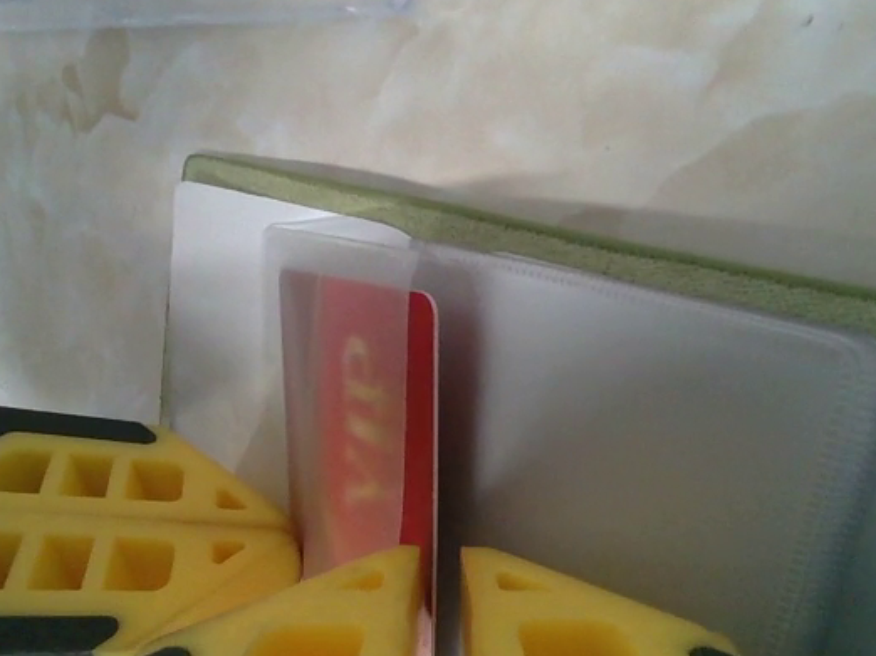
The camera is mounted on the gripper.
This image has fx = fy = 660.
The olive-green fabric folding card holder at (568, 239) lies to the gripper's right.
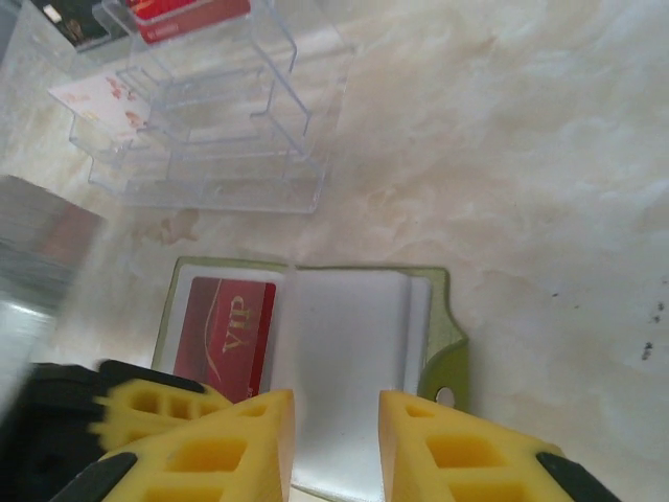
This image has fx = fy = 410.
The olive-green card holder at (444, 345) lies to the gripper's right.
